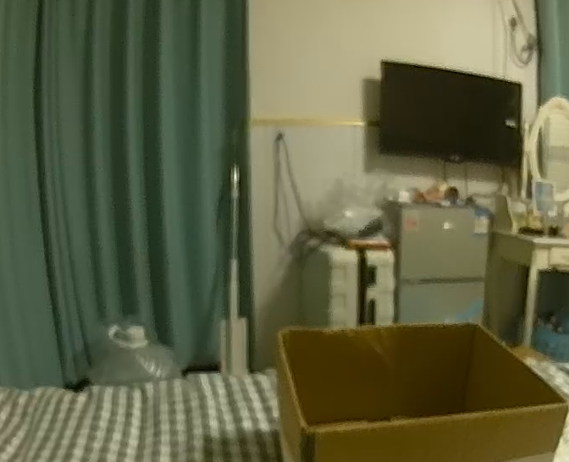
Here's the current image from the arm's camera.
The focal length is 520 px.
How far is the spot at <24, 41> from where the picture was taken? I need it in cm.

Approximately 188.7 cm.

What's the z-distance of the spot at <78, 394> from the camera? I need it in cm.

57.6 cm from the camera.

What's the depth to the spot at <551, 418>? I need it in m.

I'd estimate 0.343 m.

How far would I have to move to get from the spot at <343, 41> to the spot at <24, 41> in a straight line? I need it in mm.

~1341 mm

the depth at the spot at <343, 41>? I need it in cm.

Around 223.6 cm.

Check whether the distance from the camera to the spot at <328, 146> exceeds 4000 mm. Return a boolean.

false

